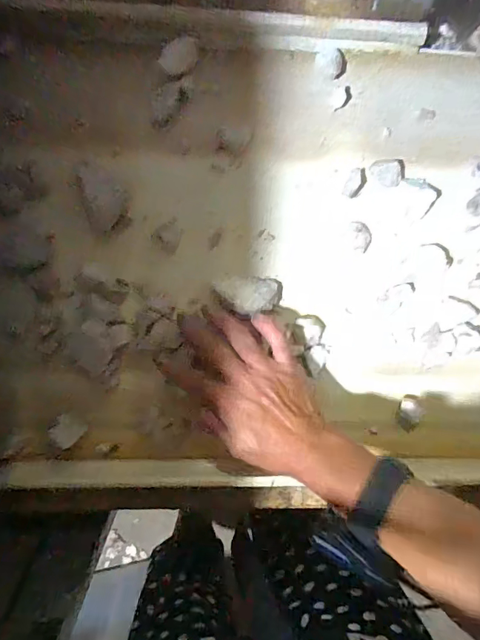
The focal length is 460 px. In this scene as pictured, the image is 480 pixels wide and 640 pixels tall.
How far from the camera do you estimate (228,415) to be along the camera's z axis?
0.385 meters

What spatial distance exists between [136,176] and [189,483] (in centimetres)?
29.2

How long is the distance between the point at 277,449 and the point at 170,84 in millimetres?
326

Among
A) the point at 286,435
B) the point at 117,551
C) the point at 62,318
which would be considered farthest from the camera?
the point at 117,551

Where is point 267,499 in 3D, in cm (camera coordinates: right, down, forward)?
(2.8, 18.1, 45.9)

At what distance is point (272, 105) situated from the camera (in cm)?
41.2

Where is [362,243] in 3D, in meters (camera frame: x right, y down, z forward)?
(0.114, -0.071, 0.424)

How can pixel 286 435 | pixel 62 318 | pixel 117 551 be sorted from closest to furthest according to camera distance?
pixel 286 435 → pixel 62 318 → pixel 117 551

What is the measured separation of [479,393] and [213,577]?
1.401 ft

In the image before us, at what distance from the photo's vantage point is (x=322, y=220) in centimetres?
42.5

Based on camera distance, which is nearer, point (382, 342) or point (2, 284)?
point (2, 284)

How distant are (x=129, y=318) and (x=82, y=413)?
9.9 cm

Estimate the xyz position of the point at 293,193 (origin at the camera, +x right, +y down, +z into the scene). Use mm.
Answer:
(49, -117, 421)

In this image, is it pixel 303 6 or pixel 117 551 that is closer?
pixel 303 6

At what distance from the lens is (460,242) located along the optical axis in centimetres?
43.8

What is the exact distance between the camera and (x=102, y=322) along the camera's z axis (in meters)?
0.405

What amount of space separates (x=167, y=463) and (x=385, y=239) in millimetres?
299

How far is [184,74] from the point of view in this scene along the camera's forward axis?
399 mm

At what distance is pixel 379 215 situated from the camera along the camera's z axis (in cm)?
42.6

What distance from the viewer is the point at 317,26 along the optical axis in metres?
0.392

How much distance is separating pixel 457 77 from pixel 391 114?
69 mm

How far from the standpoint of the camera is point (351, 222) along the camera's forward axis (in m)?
0.425
